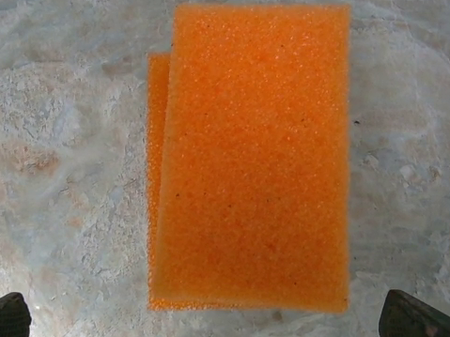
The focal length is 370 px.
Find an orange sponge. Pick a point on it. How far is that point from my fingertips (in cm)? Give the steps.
Where the fingertips would meet: pixel (204, 312), depth ≈ 9.5 cm
Orange sponge: pixel (251, 229), depth ≈ 13.0 cm
Forward = object depth - fingertip depth = 13.0 - 9.5 = 3.5 cm
Right of the fingertips ≈ 1.7 cm
Down from the fingertips ≈ -1.7 cm
Straight-line distance = √(forward² + right² + down²) = √(3.5² + 1.7² + (-1.7)²) = 4.2 cm
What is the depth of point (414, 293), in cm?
16.0
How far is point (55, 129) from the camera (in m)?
0.189
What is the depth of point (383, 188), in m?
0.169
